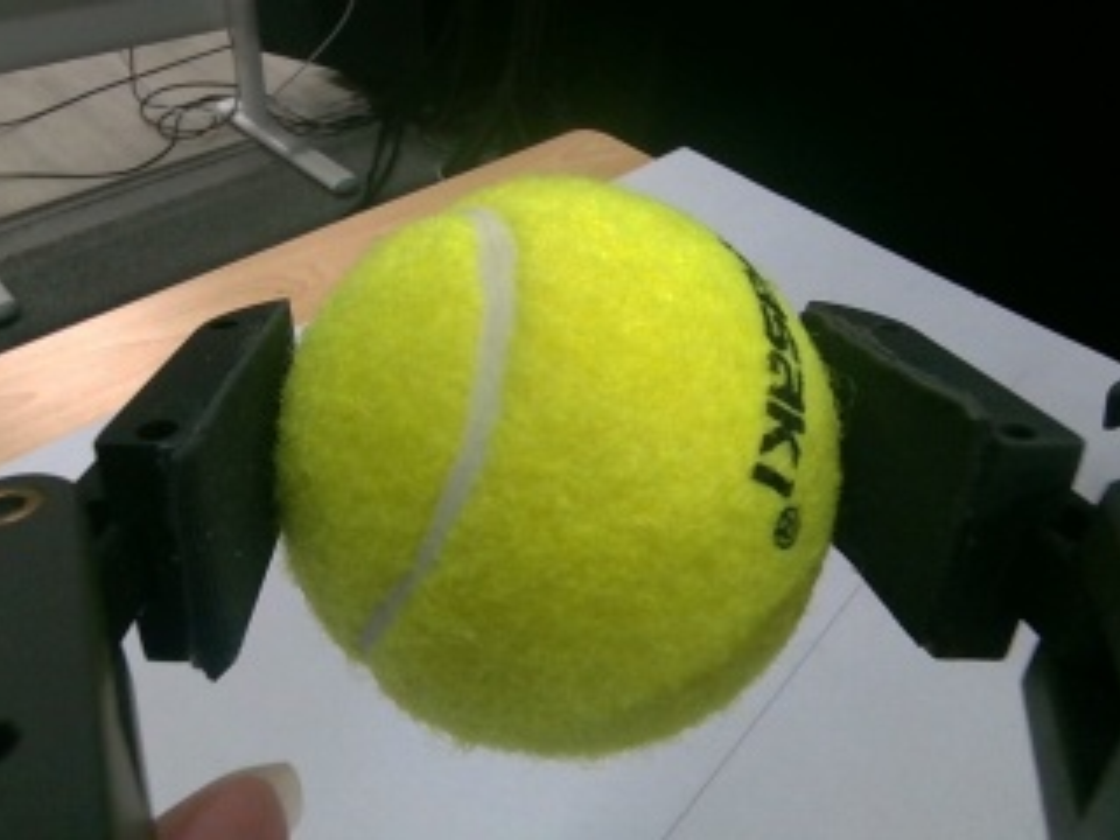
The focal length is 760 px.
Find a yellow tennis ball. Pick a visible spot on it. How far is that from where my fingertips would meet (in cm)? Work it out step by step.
Where the fingertips would meet: at (530, 387), depth ≈ 10.8 cm
Yellow tennis ball: at (554, 467), depth ≈ 5.8 cm
Forward = object depth - fingertip depth = 5.8 - 10.8 = -5.0 cm
Right of the fingertips ≈ 0.0 cm
Down from the fingertips ≈ 0.8 cm
Total distance = √(forward² + right² + down²) = √((-5.0)² + 0.0² + 0.8²) = 5.1 cm
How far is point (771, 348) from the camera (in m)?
0.07
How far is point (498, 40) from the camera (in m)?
1.70
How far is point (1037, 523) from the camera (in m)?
0.07
